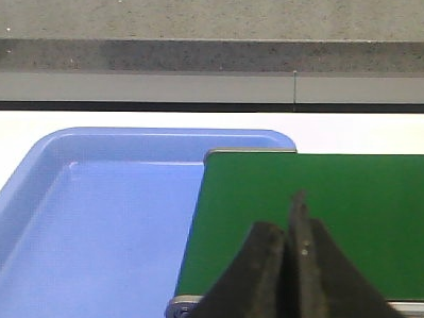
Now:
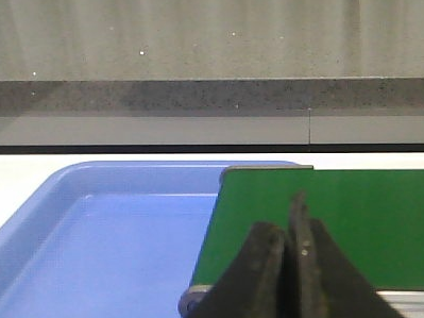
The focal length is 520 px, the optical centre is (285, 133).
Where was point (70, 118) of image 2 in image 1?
[50, 76]
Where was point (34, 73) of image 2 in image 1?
[8, 29]
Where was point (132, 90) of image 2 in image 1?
[112, 50]
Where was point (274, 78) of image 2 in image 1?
[259, 39]
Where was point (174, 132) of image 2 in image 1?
[158, 91]
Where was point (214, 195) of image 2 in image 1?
[198, 167]
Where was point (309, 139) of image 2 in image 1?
[294, 99]
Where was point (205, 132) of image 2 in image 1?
[189, 91]
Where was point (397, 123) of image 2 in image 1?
[383, 86]
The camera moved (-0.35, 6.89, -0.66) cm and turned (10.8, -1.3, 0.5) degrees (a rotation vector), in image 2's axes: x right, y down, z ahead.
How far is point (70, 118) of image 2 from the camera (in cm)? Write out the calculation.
In image 1: (50, 76)
Lens distortion: small
With the camera's turn undone = (50, 76) rotated by (-10.8, 1.3, -0.5) degrees = (65, 176)
Disparity in y = 176 - 118 = 58 px
Pixels from centre = 176 - 133 = 43 px
Depth = (focal length · move down - pixels from centre · move ahead) / disparity = (520 · 6.89 - 43 · (-0.66)) / 58 = (3582.8 - (-28.38)) / 58 = 3611.18 / 58 = 62.3 cm
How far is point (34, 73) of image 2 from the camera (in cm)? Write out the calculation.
In image 1: (8, 29)
Lens distortion: small
With the camera's turn undone = (8, 29) rotated by (-10.8, 1.3, -0.5) degrees = (28, 131)
Disparity in y = 131 - 73 = 58 px
Pixels from centre = 131 - 133 = -2 px
Depth = (focal length · move down - pixels from centre · move ahead) / disparity = (520 · 6.89 - (-2) · (-0.66)) / 58 = (3582.8 - 1.32) / 58 = 3581.48 / 58 = 61.7 cm
